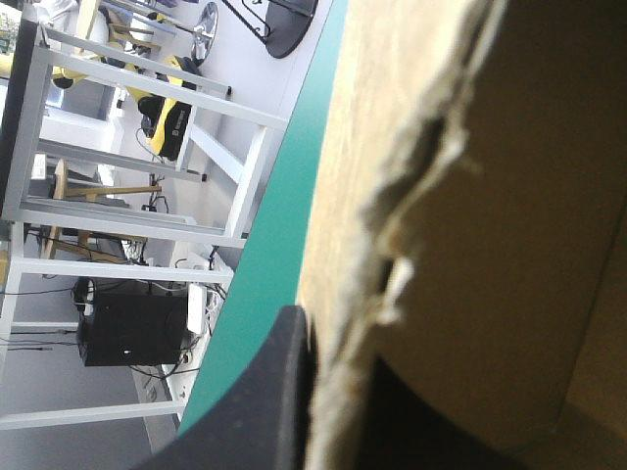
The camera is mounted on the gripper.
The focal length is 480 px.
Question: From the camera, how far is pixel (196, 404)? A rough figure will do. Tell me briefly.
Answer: Pixel (196, 404) lies at roughly 67 cm from the camera.

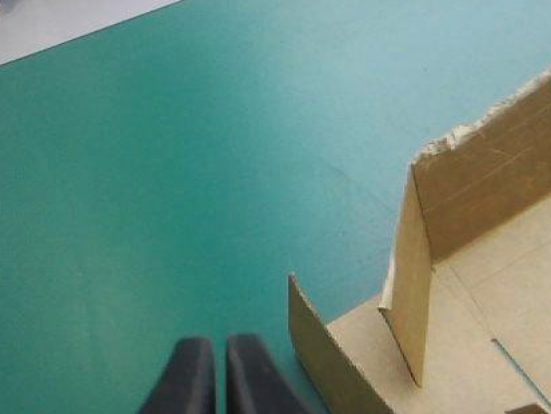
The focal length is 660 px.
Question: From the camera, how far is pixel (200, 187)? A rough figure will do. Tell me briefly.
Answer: Pixel (200, 187) lies at roughly 52 cm from the camera.

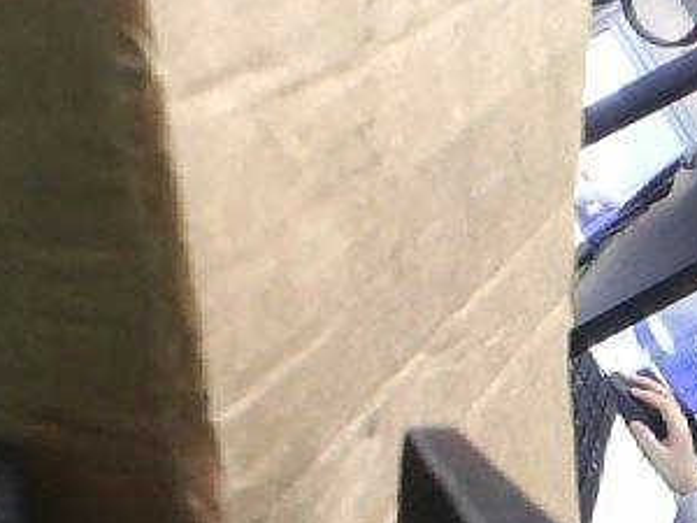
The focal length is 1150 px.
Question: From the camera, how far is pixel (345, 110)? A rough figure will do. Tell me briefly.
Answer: Pixel (345, 110) lies at roughly 13 cm from the camera.

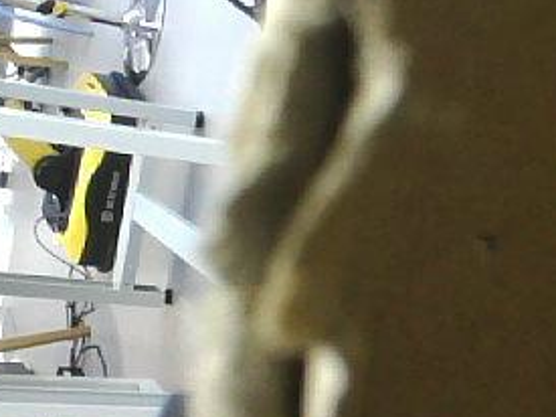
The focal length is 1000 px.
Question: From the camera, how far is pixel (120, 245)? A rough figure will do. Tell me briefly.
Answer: Pixel (120, 245) lies at roughly 319 cm from the camera.

